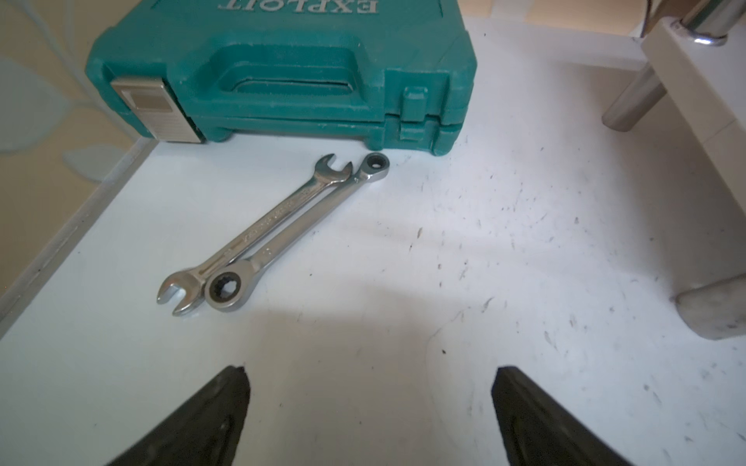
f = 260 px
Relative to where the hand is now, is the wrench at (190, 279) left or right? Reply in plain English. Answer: My answer: left.
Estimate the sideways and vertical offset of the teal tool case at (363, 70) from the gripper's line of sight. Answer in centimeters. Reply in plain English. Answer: Roughly 0.5 cm to the left and 9.9 cm up.
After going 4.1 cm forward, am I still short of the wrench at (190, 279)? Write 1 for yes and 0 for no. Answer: 1
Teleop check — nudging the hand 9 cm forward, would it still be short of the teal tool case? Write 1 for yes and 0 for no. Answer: 1
